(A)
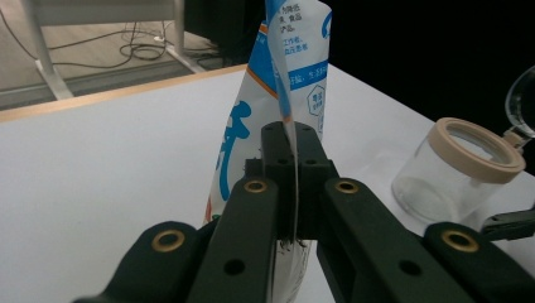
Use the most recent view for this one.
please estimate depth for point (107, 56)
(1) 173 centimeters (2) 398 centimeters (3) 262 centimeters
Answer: 1
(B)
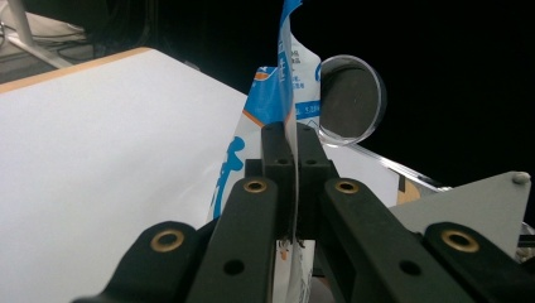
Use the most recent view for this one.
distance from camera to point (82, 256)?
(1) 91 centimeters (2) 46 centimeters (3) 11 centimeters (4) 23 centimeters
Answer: 4
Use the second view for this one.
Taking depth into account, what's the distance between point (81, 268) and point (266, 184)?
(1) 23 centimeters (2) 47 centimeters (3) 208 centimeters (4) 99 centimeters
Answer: 1
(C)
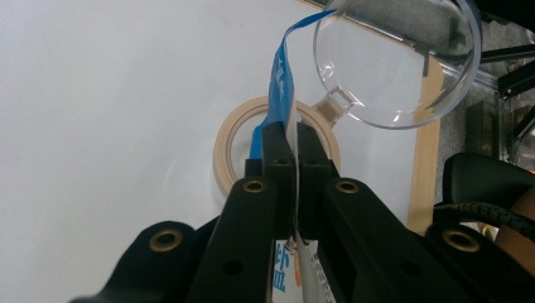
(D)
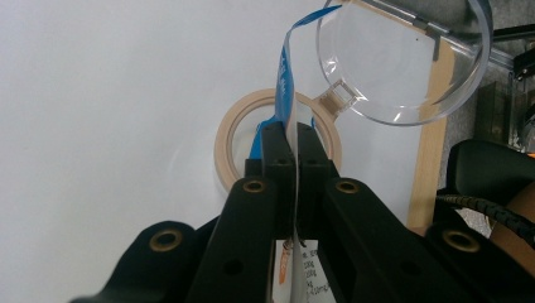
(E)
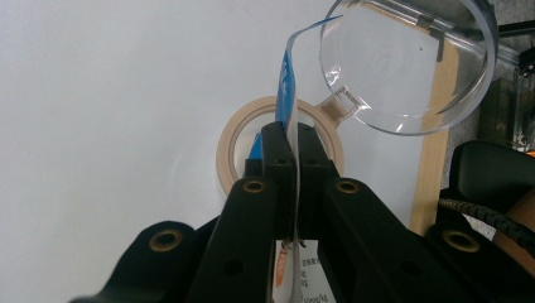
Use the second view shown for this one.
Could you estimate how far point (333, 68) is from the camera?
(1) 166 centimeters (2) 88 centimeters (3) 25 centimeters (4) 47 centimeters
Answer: 3
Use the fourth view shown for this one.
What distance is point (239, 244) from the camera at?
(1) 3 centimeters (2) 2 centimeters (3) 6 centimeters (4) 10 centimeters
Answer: 3
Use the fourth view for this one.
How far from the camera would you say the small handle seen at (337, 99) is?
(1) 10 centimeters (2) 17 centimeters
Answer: 2
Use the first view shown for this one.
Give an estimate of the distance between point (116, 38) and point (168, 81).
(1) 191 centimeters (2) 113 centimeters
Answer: 1
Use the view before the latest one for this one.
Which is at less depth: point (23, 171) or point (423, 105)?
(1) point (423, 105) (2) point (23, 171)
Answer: 1
